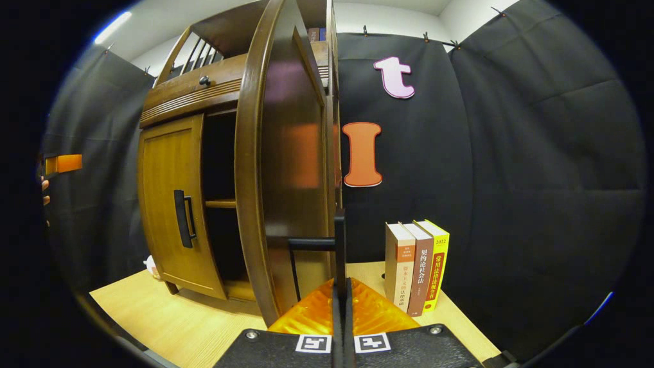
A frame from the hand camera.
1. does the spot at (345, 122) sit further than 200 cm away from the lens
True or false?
False
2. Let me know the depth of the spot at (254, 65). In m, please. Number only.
0.115
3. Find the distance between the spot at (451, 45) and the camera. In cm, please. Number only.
87.4
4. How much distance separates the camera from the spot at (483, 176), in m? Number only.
0.790
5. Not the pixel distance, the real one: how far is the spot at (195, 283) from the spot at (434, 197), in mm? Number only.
1022
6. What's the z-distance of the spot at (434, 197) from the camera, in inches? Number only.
34.6
